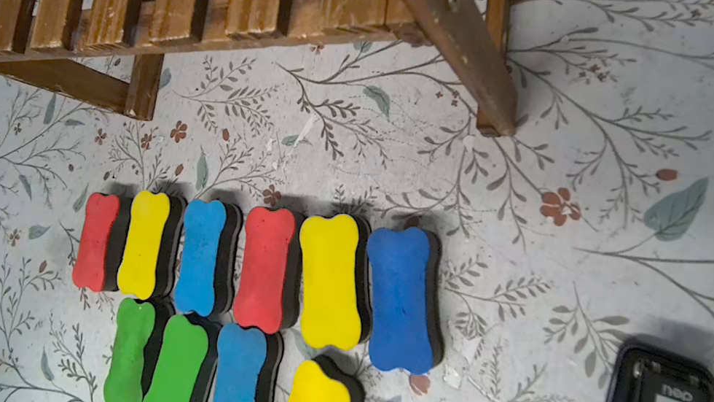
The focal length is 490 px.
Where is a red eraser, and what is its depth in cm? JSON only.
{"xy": [92, 276], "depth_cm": 38.3}
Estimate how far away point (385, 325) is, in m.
0.269
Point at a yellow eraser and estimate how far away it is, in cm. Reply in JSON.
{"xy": [331, 237], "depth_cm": 29.5}
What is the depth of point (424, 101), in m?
0.305
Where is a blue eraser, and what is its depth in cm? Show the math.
Position in the image: (403, 252)
Endpoints: (371, 302), (436, 301)
Size in pixels = √((436 − 371)² + (302 − 301)²) = 65 px
Physical size ≈ 3.5 cm
Depth = focal length × physical size ÷ size in pixels = 490 × 3.5 ÷ 65 = 26.4 cm
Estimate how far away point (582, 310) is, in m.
0.244
